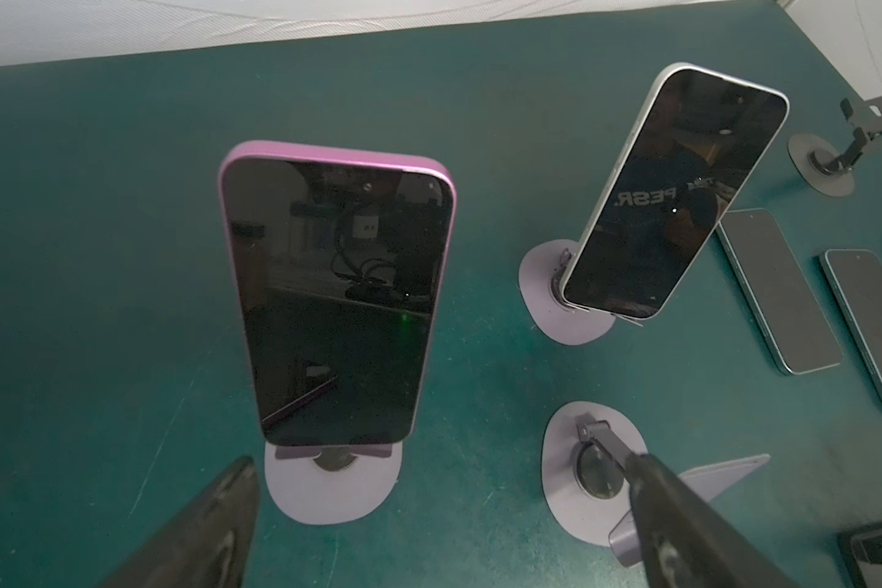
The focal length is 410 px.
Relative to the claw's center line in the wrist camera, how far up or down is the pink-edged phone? up 9 millimeters
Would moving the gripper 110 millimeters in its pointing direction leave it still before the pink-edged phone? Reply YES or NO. NO
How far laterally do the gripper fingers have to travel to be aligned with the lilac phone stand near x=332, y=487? left 66 millimeters
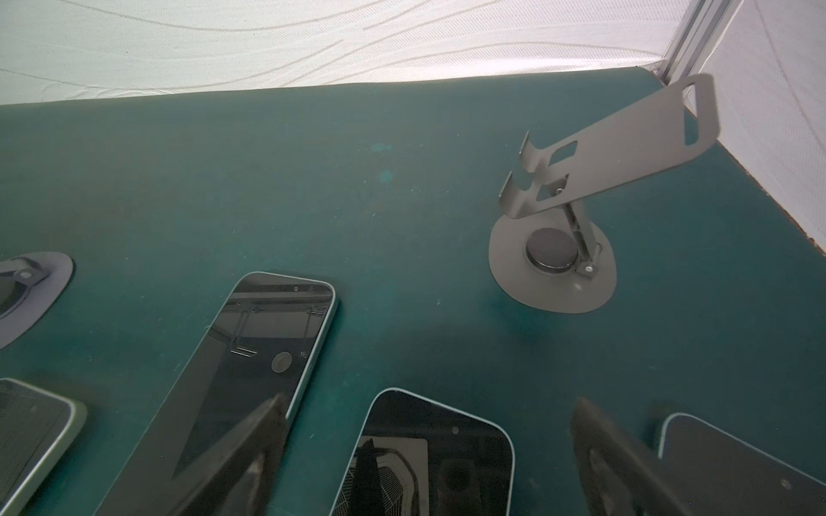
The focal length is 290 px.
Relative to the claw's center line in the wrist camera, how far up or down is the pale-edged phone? down 58 millimeters
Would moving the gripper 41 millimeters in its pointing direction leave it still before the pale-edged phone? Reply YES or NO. NO
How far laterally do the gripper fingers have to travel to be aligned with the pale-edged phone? right 2 millimeters
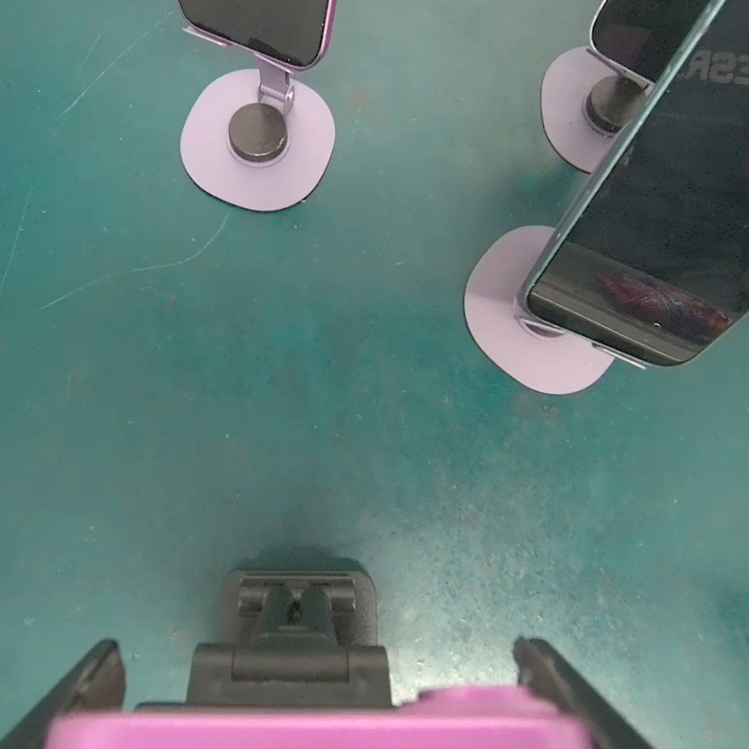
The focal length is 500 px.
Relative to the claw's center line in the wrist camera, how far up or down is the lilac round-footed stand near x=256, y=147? up 76 millimeters
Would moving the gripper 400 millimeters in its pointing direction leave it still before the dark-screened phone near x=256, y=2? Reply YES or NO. NO
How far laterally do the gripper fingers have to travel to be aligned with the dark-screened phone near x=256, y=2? left 25 millimeters
